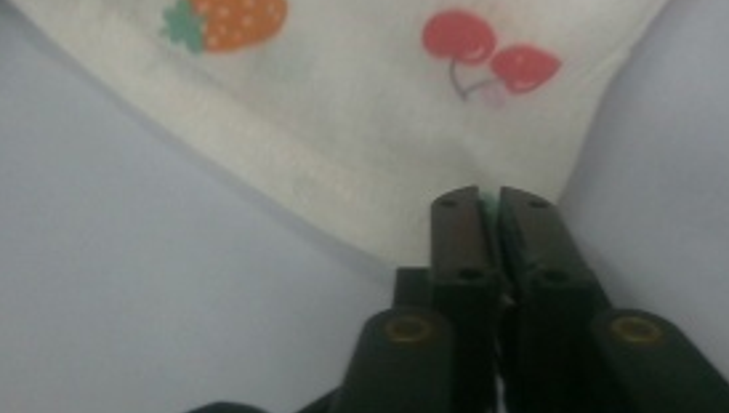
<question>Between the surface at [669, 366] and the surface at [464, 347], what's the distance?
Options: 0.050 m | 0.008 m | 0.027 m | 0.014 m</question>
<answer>0.027 m</answer>
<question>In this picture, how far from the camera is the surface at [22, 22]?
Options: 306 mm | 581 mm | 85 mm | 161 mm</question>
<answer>161 mm</answer>
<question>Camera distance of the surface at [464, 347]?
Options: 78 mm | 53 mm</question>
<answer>78 mm</answer>
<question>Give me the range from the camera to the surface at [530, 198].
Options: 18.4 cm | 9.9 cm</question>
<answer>9.9 cm</answer>
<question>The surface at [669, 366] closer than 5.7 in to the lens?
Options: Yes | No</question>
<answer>Yes</answer>
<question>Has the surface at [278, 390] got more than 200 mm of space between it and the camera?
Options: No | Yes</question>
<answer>No</answer>
